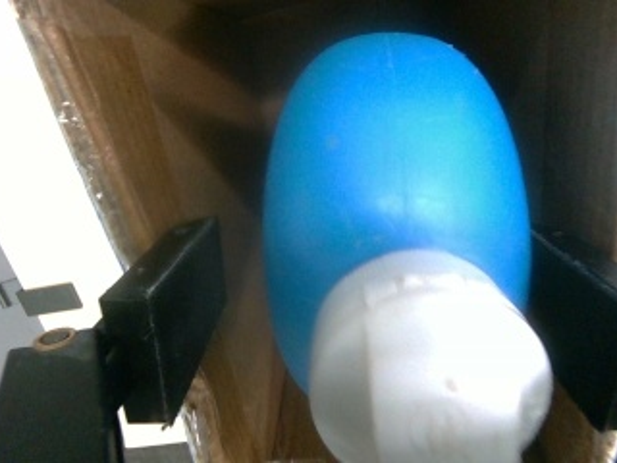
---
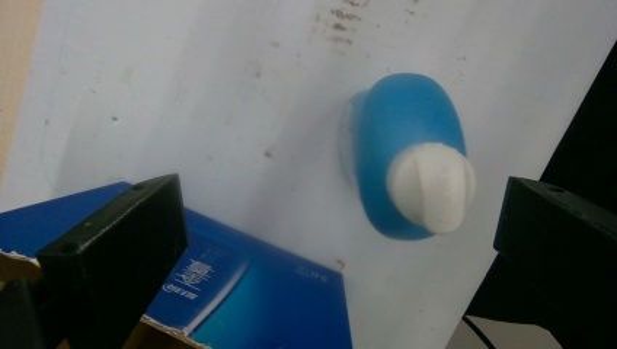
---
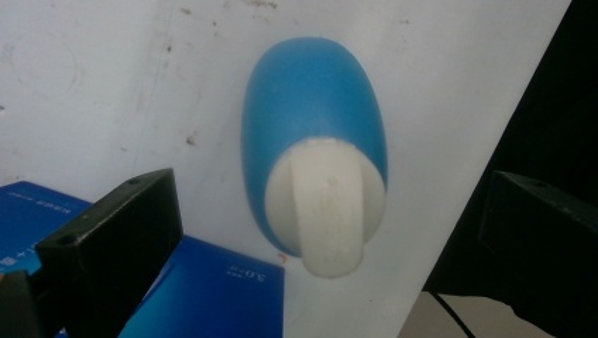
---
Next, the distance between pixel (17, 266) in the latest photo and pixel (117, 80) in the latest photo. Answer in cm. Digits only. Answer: 14.8
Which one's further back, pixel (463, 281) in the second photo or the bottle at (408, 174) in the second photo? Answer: pixel (463, 281) in the second photo
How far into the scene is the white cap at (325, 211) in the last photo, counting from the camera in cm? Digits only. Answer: 7.6
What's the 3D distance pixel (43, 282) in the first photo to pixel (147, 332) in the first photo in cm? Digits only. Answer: 29.5
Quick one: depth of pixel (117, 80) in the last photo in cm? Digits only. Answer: 24.9
